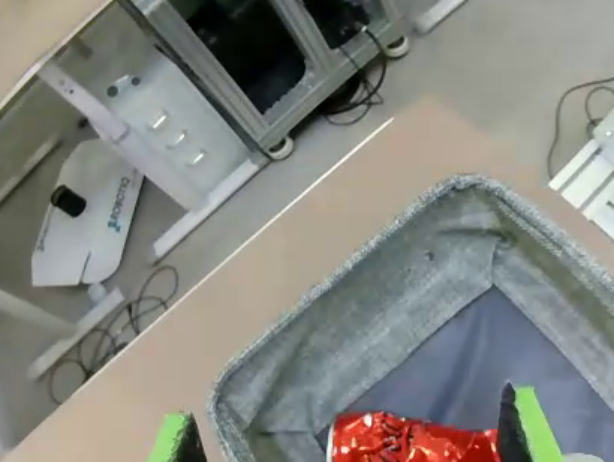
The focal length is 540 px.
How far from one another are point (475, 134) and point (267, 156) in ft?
3.94

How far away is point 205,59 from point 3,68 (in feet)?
1.61

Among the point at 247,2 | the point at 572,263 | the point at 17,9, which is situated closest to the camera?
the point at 572,263

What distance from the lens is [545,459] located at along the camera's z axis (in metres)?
0.10

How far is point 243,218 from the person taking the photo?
5.193 feet

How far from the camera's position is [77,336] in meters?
1.63

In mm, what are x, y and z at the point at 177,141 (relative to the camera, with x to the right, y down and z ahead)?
(-359, -253, 1481)

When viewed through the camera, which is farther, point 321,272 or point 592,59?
point 592,59

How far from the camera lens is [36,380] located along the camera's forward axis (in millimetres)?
1650

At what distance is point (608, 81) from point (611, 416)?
1.27 m

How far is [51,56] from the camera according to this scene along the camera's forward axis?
996 millimetres

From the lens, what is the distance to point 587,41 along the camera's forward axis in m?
1.34

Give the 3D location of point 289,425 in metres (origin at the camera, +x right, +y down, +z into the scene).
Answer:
(-0.010, 0.130, 0.349)

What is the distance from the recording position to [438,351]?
34.6 cm

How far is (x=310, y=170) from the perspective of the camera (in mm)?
1548

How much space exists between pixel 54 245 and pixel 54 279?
0.471 ft

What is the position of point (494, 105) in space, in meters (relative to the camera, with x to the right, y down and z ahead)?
(0.506, -0.337, 1.378)

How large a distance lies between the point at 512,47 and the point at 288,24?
2.110 ft

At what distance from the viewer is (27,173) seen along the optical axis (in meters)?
2.23

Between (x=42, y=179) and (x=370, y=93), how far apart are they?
1465 millimetres

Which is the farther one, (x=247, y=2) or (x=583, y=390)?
(x=247, y=2)

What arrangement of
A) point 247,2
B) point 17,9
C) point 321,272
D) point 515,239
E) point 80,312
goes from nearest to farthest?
point 515,239 < point 321,272 < point 17,9 < point 247,2 < point 80,312
